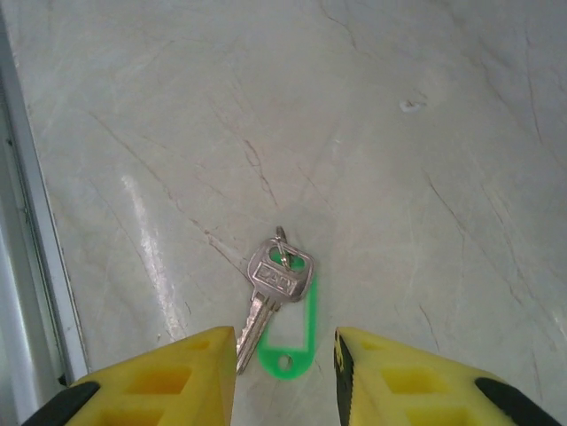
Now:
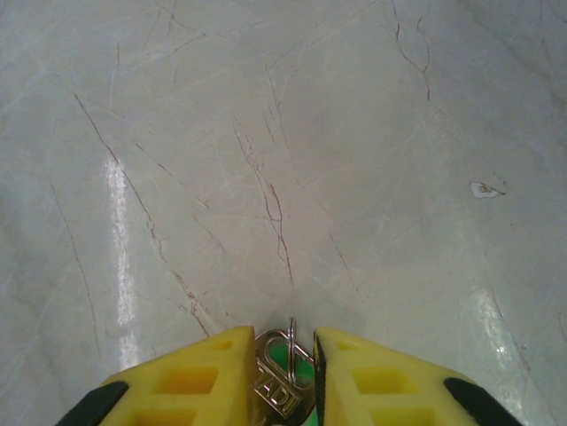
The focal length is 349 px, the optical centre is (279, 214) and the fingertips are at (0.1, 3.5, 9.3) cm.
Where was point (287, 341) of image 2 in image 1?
[280, 246]
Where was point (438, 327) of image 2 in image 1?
[391, 214]
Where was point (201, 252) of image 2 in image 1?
[207, 200]
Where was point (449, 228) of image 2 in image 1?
[388, 140]
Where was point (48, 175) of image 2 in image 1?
[85, 173]
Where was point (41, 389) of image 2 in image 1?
[120, 316]
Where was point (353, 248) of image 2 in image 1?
[317, 171]
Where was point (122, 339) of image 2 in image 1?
[166, 273]
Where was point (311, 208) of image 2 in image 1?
[280, 150]
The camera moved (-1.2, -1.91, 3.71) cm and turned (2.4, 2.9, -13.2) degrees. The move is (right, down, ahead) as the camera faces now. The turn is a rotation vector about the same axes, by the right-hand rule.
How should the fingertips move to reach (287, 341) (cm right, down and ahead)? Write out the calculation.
Same point in image 1: (280, 246)
Lens distortion: small
Corrected for the turn = (280, 246) rotated by (-2.4, -2.9, 13.2) degrees = (253, 258)
Parallax in y = 258 - 341 = -83 px
Pixels from centre = 258 - 214 = 44 px
Depth = (focal length * move down - pixels from centre * move ahead) / parallax = (349 * (-1.91) - 44 * 3.71) / (-83) = (-666.59 - 163.24) / (-83) = -829.83 / (-83) = 10.0 cm
Right of the camera = (x - centre x) * depth / focal length = (287 - 279) * 10.0 / 349 = 0.2 cm
Down from the camera = (y - centre y) * depth / focal length = (341 - 214) * 10.0 / 349 = 3.6 cm
From the fingertips = (right, down, depth) - fingertips = (0.2, 3.6, 10.0) - (0.1, 3.5, 9.3) = (0.1, 0.1, 0.7) cm
Between the fingers? maybe
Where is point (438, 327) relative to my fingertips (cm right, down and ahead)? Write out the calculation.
Same point in image 1: (391, 214)
Lens distortion: small
Corrected for the turn = (391, 214) rotated by (-2.4, -2.9, 13.2) degrees = (368, 252)
Parallax in y = 252 - 327 = -75 px
Pixels from centre = 252 - 214 = 38 px
Depth = (focal length * move down - pixels from centre * move ahead) / parallax = (349 * (-1.91) - 38 * 3.71) / (-75) = (-666.59 - 140.98) / (-75) = -807.57 / (-75) = 10.8 cm
Right of the camera = (x - centre x) * depth / focal length = (438 - 279) * 10.8 / 349 = 4.9 cm
Down from the camera = (y - centre y) * depth / focal length = (327 - 214) * 10.8 / 349 = 3.5 cm
From the fingertips = (right, down, depth) - fingertips = (4.9, 3.5, 10.8) - (0.1, 3.5, 9.3) = (4.8, 0.0, 1.5) cm
Between the fingers? maybe
